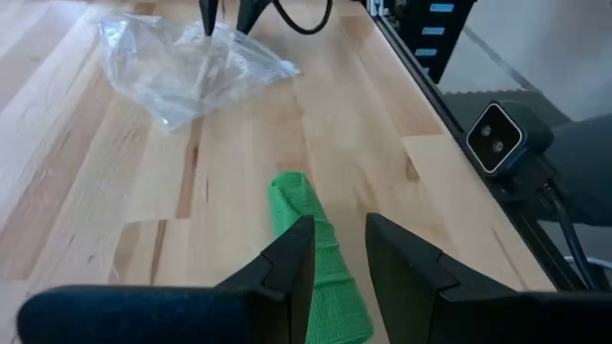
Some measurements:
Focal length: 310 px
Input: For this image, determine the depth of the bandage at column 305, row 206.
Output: 18.6 centimetres
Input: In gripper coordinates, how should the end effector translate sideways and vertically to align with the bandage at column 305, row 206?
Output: left: 1.2 centimetres, down: 2.7 centimetres
